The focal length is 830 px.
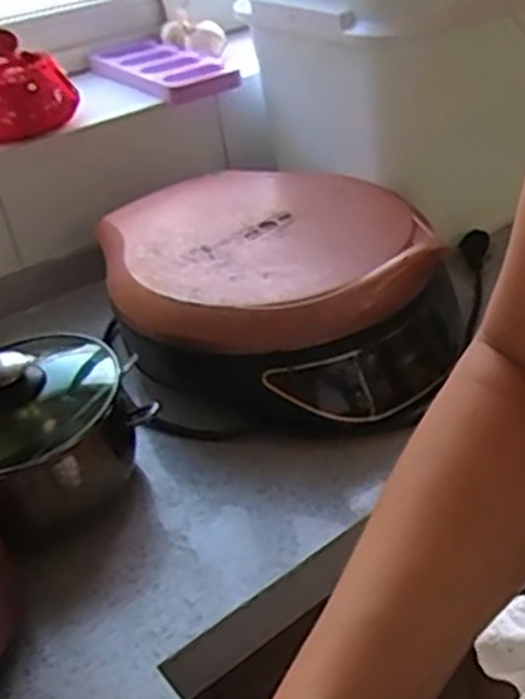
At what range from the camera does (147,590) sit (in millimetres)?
650

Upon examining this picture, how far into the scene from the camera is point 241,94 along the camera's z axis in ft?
3.489

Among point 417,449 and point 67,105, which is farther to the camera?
point 67,105

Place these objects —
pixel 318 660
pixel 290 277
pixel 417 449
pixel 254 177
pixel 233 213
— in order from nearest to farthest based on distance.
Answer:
pixel 318 660, pixel 417 449, pixel 290 277, pixel 233 213, pixel 254 177

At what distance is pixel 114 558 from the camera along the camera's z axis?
68.3 cm

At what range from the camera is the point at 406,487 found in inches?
13.08

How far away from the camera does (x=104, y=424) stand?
0.700m

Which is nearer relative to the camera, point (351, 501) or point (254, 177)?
point (351, 501)

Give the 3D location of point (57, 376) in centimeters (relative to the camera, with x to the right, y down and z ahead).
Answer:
(-18.3, 2.3, 78.5)

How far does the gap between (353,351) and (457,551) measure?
0.442m

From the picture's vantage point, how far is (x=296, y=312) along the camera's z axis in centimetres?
70.6

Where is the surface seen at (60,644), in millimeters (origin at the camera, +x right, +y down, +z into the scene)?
(-140, 209, 621)

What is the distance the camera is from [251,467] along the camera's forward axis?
742 mm

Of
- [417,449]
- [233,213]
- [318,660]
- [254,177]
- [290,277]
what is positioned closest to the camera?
[318,660]

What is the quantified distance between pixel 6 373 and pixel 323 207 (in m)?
0.360

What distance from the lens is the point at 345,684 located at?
10.75 inches

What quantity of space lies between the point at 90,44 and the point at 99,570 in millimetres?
801

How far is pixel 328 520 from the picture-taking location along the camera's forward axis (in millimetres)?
677

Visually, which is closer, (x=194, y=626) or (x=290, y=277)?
(x=194, y=626)

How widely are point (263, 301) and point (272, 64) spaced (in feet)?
1.479

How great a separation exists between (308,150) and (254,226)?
0.301 metres

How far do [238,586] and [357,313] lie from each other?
237 mm

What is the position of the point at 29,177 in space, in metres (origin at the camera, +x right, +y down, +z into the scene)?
(-0.263, -0.199, 0.988)
